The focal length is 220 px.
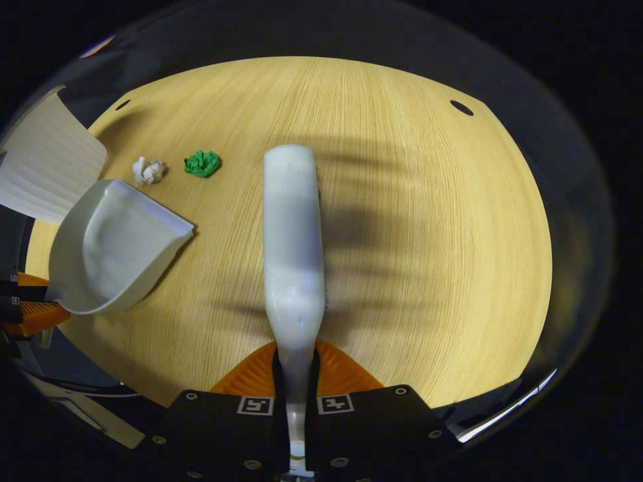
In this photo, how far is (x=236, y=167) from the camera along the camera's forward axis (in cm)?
19.9

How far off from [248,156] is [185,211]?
94 mm

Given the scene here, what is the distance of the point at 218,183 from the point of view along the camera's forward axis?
0.194m

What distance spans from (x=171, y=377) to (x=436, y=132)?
18.09 inches

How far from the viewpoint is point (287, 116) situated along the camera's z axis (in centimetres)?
22.2

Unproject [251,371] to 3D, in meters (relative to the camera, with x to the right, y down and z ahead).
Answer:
(-0.033, 0.077, 0.087)

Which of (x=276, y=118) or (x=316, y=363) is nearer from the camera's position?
(x=316, y=363)

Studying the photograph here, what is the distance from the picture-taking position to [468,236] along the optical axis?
0.192 m

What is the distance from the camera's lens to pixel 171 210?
0.185 m

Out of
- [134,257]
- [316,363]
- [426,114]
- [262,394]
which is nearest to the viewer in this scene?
[262,394]

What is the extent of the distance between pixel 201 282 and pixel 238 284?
0.121 feet

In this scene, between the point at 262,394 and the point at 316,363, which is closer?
the point at 262,394

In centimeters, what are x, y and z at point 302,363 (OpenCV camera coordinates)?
(-0.8, 7.5, 9.8)

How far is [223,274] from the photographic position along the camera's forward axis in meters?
0.172

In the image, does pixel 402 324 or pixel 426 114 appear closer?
pixel 402 324

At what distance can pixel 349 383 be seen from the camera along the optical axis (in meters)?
0.081

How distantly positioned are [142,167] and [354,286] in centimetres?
27.8

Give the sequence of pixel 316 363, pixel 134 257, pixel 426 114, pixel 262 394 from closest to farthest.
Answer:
pixel 262 394 → pixel 316 363 → pixel 134 257 → pixel 426 114

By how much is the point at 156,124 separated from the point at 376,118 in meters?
0.334

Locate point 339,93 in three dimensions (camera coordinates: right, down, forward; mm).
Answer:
(37, -236, 236)

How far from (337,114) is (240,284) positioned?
24.5 centimetres

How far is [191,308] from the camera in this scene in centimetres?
16.1

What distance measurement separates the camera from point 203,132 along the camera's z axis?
0.690 feet
